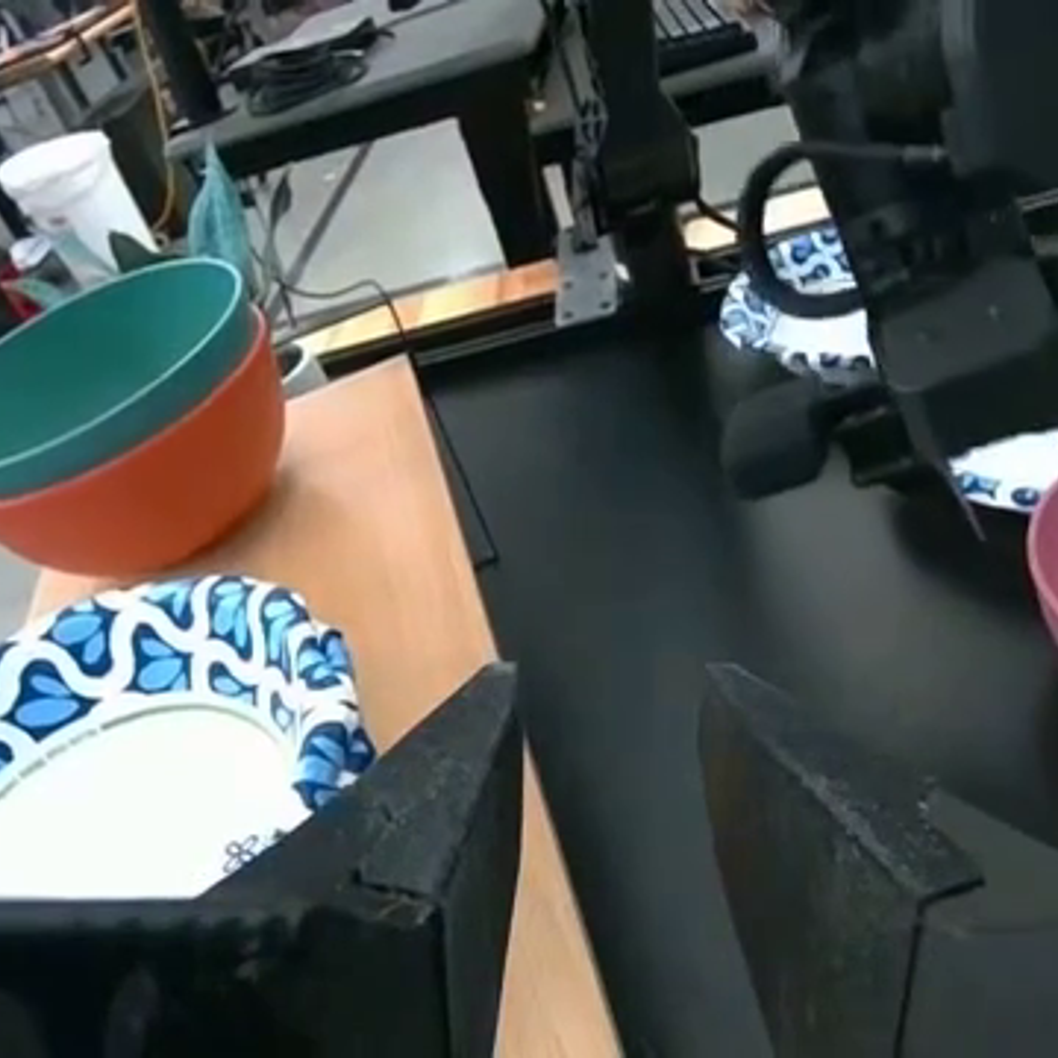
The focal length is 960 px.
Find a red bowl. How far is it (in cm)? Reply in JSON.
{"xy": [151, 486], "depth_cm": 36.4}
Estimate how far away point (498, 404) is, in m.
0.728
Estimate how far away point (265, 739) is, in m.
0.305
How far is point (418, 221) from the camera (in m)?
3.402
